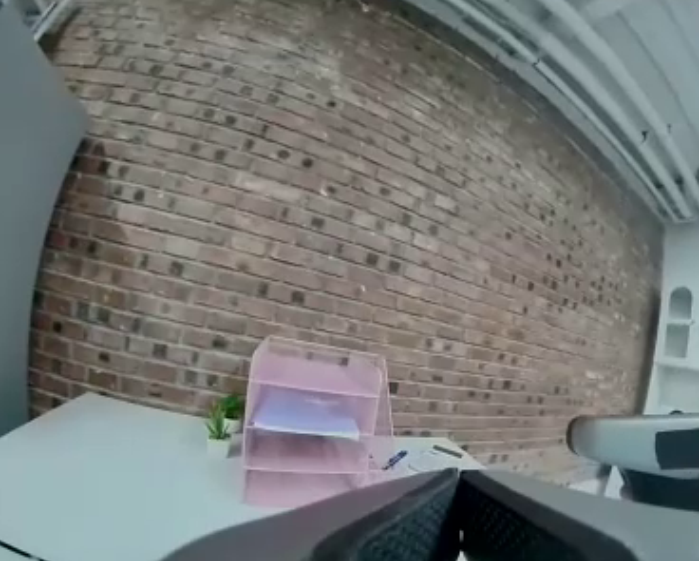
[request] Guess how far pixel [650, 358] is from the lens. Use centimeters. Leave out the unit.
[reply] 135.8
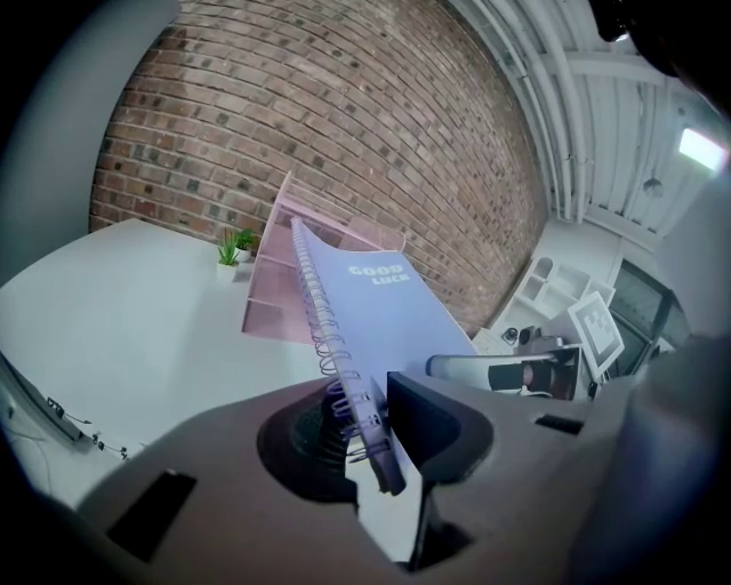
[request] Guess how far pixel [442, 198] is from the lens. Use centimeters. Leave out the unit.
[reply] 78.4
